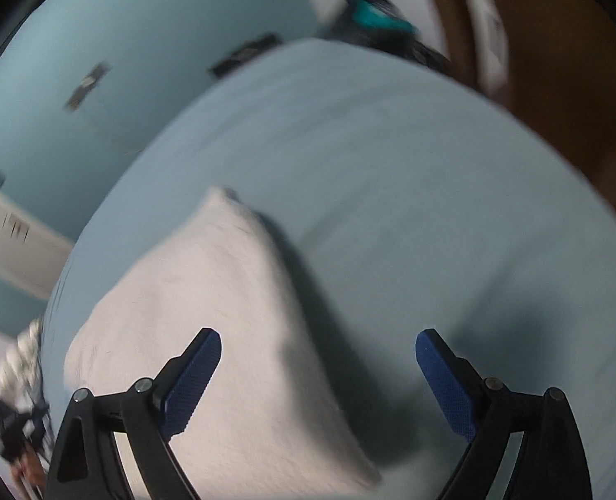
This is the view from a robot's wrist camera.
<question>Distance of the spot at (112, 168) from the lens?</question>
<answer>About 123.5cm.</answer>
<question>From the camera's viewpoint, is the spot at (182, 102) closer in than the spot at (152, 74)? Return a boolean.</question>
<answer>False</answer>
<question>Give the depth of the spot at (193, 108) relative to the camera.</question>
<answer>About 64.3cm.</answer>
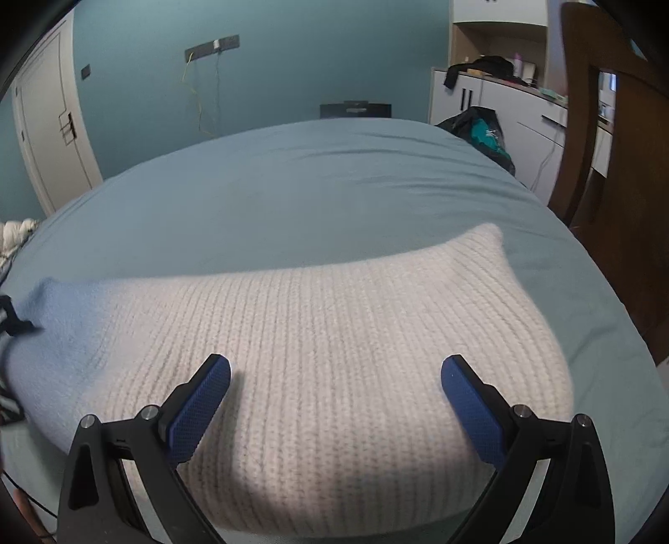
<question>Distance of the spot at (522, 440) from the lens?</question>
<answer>About 4.8cm.</answer>
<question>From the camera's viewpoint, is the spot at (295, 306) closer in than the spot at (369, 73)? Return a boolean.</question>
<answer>True</answer>
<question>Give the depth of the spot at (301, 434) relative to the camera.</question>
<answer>About 10.0cm.</answer>
